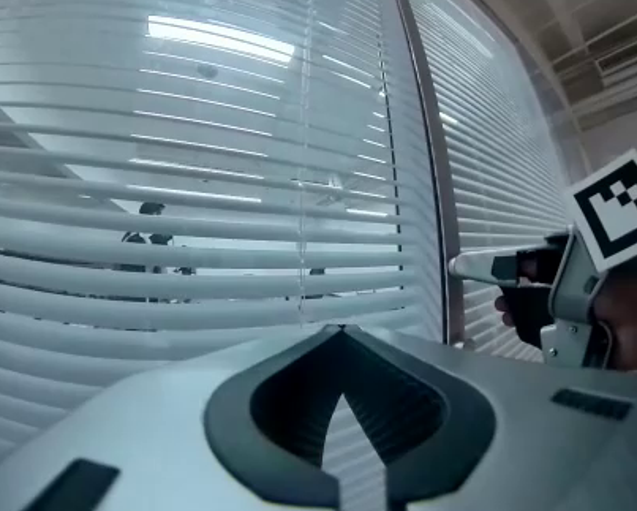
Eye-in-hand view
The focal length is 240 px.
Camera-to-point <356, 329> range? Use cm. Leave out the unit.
10.3

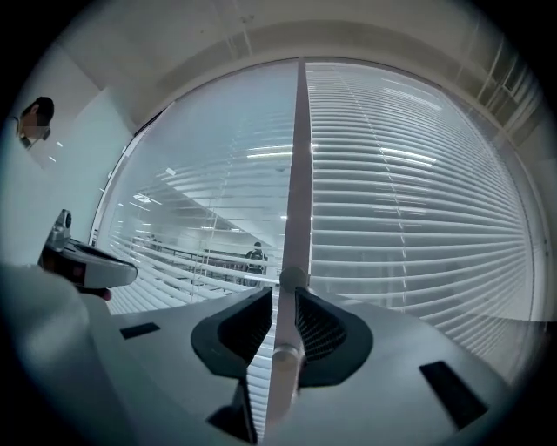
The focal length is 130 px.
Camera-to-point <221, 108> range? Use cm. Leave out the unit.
38.2

